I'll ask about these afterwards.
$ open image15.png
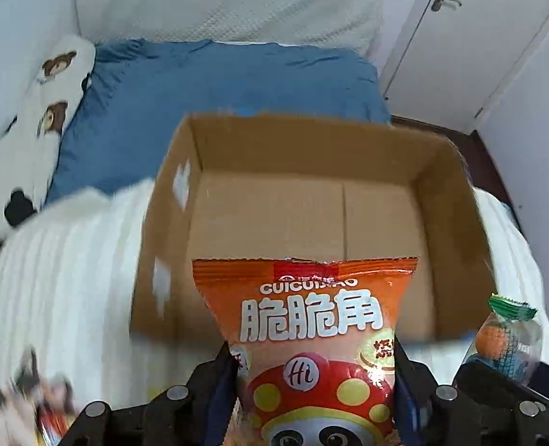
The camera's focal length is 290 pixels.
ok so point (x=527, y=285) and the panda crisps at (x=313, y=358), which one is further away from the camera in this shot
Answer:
point (x=527, y=285)
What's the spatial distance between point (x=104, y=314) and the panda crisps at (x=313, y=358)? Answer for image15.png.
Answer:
approx. 0.302 metres
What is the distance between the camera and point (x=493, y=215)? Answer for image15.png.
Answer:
approx. 0.400 metres
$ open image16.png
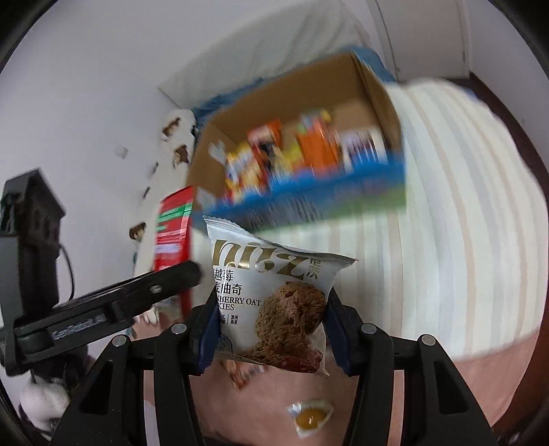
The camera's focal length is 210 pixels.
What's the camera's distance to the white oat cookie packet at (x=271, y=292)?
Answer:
approx. 0.099 metres
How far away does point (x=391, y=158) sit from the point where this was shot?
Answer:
approx. 0.164 metres
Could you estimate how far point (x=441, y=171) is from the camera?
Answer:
approx. 0.202 metres
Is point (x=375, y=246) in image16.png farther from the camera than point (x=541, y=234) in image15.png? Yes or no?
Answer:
no
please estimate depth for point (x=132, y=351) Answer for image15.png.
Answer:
approx. 0.276 metres
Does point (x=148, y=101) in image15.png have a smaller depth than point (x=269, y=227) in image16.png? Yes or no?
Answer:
no
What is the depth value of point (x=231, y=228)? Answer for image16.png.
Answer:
approx. 0.108 metres
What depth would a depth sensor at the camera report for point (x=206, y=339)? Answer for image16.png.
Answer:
approx. 0.075 metres
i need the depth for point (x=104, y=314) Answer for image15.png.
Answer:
approx. 0.289 metres
